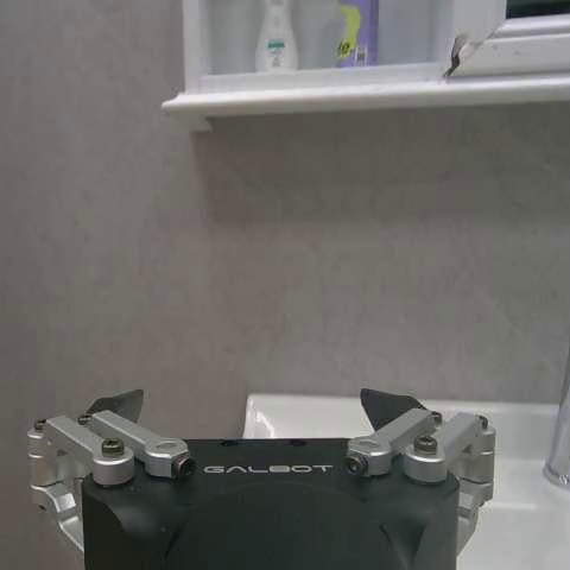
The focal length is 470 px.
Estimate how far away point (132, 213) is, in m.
0.64
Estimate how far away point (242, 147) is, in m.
0.60
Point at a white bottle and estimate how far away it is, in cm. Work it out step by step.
Pixel: (278, 50)
Opposite edges: (260, 36), (293, 36)
Size in the image = 293 − 260 = 33 px
Physical size ≈ 3.7 cm
Depth = focal length × physical size ÷ size in the image = 470 × 3.7 ÷ 33 = 52.7 cm
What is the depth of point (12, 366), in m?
0.72
